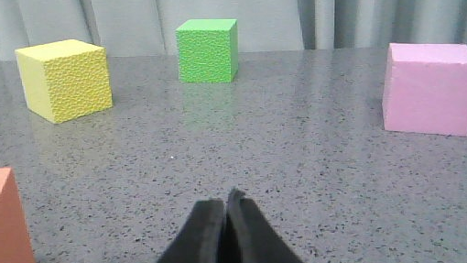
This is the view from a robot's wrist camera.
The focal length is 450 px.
The pebbled yellow cube at 63,73 is roughly 83mm across.
In the comparison between the pebbled yellow cube at 63,73 and the smooth pink cube at 431,81, the closer to the camera is the smooth pink cube.
The depth of the green cube at 208,41 is 489mm.
